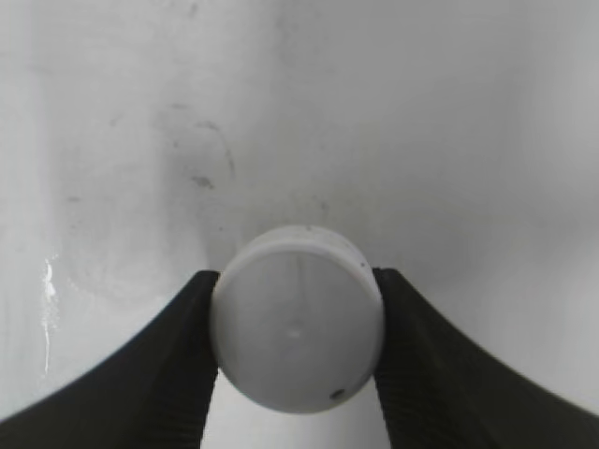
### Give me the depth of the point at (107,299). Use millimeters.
129 mm.

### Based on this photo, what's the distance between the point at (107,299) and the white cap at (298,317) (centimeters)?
6.0 cm.

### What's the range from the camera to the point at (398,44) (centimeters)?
10.5 cm.

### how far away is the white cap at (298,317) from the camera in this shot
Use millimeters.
101 mm.

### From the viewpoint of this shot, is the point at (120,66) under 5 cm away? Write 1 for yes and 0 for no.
0

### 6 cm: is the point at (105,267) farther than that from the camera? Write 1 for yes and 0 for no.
1

